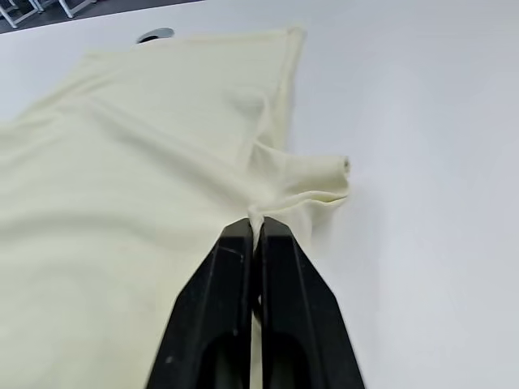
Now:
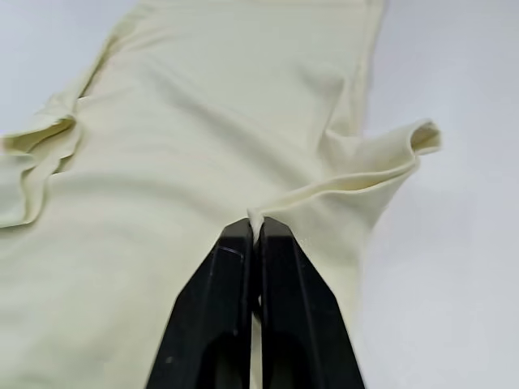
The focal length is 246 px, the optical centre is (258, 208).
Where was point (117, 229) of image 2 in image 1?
[60, 266]
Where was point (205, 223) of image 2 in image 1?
[146, 245]
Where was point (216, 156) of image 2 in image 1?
[156, 181]
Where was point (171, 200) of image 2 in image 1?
[113, 229]
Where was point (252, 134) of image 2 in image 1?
[188, 157]
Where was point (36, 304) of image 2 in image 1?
out of view
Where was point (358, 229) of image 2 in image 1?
hidden
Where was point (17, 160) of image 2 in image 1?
out of view
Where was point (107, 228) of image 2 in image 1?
[50, 266]
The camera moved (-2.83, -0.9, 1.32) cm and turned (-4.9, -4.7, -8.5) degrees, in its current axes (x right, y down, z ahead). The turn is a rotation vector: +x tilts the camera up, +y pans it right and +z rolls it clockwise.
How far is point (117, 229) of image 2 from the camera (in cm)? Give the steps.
In image 1: (60, 266)
Lens distortion: small
Without the rotation = (60, 266) rotated by (4.9, 4.7, 8.5) degrees = (89, 215)
Shift in x = 89 - 117 = -28 px
Pixels from centre = 89 - 258 = -169 px
Depth = (focal length · move right - pixels from centre · move ahead) / shift = (246 · (-2.83) - (-169) · 1.32) / (-28) = (-696.18 - (-223.08)) / (-28) = -473.1 / (-28) = 16.9 cm
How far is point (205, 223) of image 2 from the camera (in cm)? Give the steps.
In image 1: (146, 245)
Lens distortion: small
Without the rotation = (146, 245) rotated by (4.9, 4.7, 8.5) degrees = (168, 208)
Shift in x = 168 - 205 = -37 px
Pixels from centre = 168 - 258 = -90 px
Depth = (focal length · move right - pixels from centre · move ahead) / shift = (246 · (-2.83) - (-90) · 1.32) / (-37) = (-696.18 - (-118.8)) / (-37) = -577.38 / (-37) = 15.6 cm
